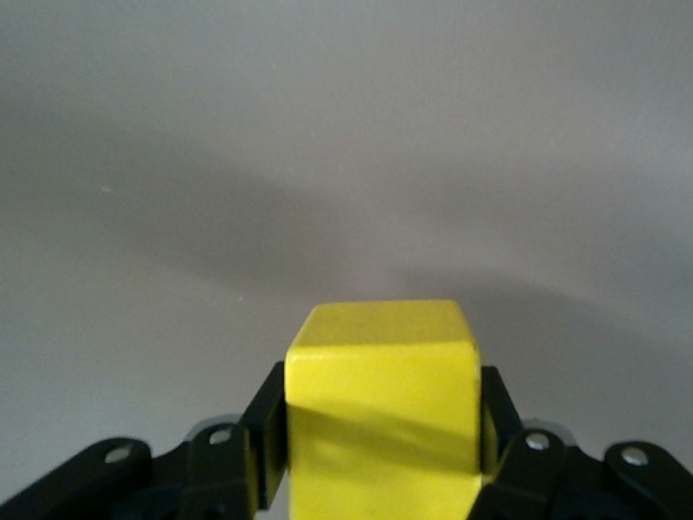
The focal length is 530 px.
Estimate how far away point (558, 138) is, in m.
0.257
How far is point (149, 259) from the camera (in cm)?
28.4
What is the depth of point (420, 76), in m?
0.252
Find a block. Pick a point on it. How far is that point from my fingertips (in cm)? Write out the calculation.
Where the fingertips would meet: pixel (391, 393), depth ≈ 16.4 cm
Block: pixel (382, 397), depth ≈ 13.5 cm
Ahead = object depth - fingertip depth = 13.5 - 16.4 = -2.9 cm
Right of the fingertips ≈ 0.0 cm
Down from the fingertips ≈ -1.0 cm
Straight-line distance = √(ahead² + right² + down²) = √((-2.9)² + 0.0² + (-1.0)²) = 3.1 cm
